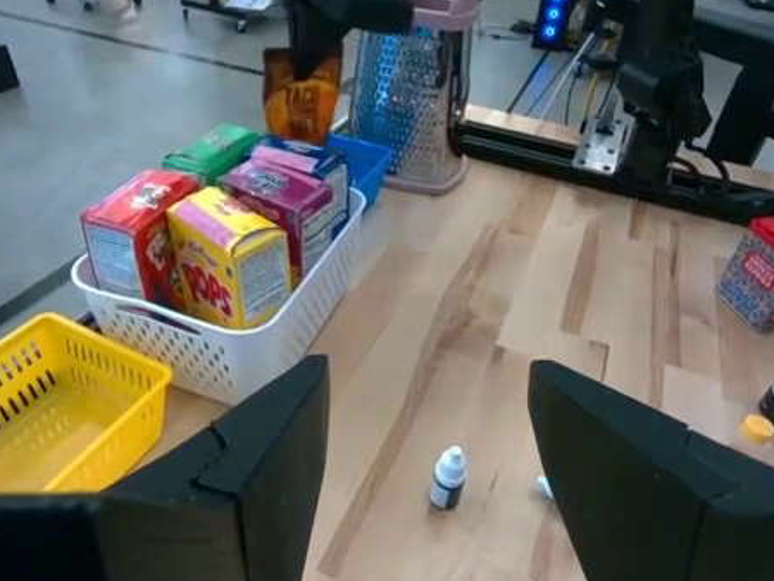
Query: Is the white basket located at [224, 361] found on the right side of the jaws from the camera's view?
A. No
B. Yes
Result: A
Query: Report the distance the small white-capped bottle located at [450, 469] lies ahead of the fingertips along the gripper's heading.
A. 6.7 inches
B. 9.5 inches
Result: A
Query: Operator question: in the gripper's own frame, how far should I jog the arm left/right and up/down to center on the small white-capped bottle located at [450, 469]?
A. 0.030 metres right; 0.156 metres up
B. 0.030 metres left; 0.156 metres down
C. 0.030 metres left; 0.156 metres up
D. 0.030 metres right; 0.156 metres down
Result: D
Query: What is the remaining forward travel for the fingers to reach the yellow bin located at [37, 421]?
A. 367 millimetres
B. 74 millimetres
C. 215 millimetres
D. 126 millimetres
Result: C
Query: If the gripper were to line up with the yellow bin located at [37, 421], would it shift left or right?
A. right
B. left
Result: B
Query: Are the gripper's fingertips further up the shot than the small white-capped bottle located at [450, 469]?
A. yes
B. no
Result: A
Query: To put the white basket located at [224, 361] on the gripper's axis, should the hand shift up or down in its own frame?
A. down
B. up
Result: A
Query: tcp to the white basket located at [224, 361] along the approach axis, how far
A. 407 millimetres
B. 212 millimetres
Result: B
